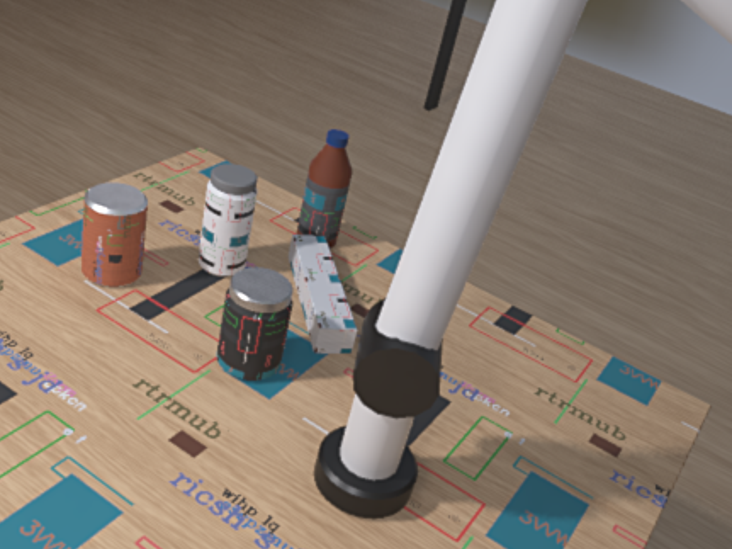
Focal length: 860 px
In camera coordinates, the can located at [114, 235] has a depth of 1.002 m.
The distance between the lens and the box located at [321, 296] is 1.061 m.
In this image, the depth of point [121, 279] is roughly 1.041 m.
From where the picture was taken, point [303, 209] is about 1.210 m away.
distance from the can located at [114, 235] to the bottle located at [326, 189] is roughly 0.304 m
